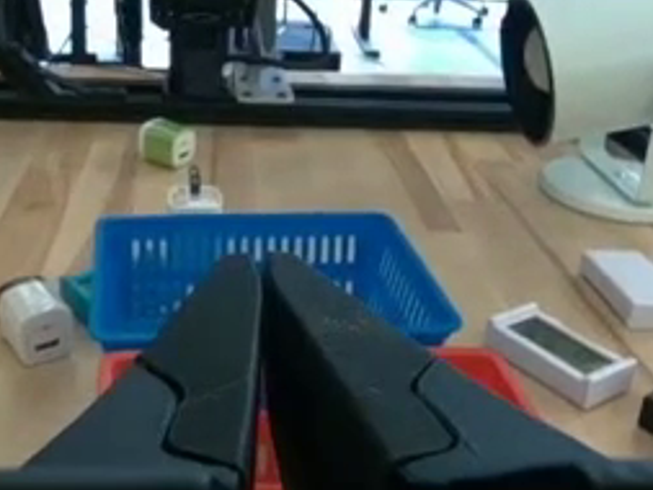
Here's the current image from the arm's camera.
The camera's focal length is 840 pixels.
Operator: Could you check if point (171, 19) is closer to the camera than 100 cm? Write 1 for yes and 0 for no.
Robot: 1
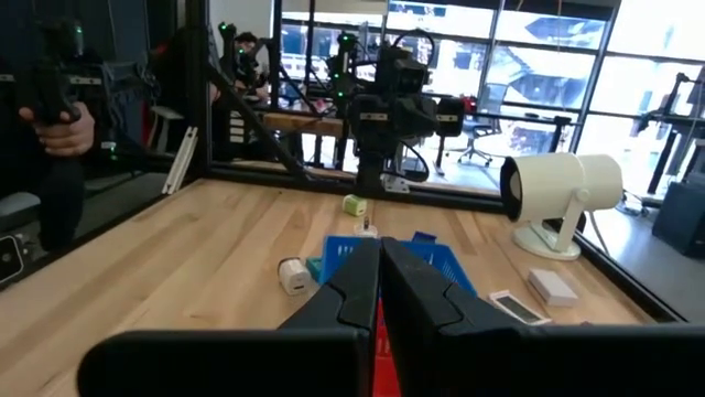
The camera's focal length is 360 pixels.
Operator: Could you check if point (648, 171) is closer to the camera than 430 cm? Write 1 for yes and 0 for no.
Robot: 1
